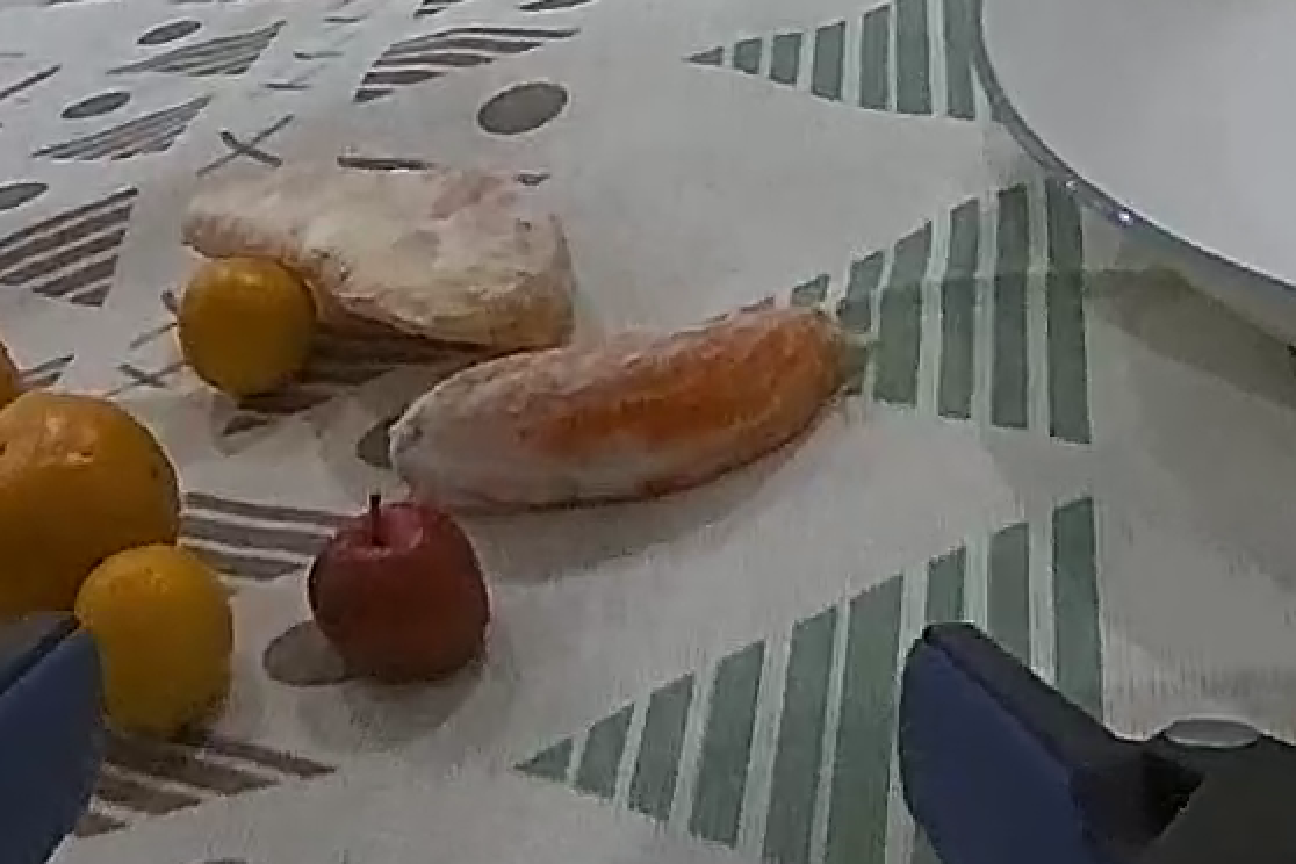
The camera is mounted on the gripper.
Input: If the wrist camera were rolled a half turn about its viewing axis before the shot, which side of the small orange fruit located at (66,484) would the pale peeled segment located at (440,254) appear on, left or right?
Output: Left.
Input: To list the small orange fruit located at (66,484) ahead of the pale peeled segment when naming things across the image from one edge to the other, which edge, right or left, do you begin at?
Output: Left.
